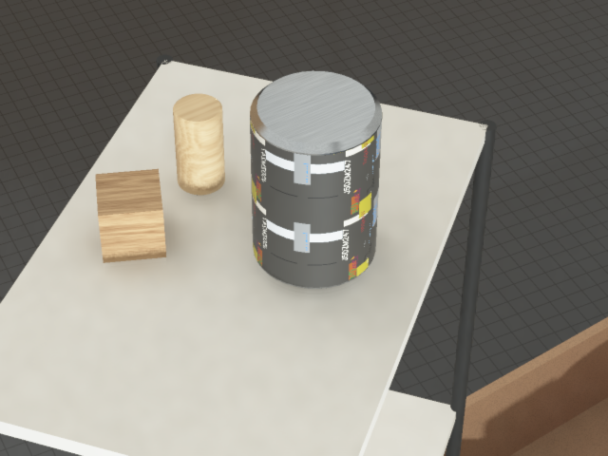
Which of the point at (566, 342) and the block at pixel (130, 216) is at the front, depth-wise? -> I'd say the block at pixel (130, 216).
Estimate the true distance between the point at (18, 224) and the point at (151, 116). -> That's roughly 0.8 m.
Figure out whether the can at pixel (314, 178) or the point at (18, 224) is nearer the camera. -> The closer one is the can at pixel (314, 178).
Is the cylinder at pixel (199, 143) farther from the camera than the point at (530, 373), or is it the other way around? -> The more distant is the point at (530, 373).
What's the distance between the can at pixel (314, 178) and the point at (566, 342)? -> Straight line: 0.7 m.
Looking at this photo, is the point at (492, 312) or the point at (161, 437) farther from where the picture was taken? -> The more distant is the point at (492, 312).
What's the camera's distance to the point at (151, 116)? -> The point at (151, 116) sits about 1.0 m away.
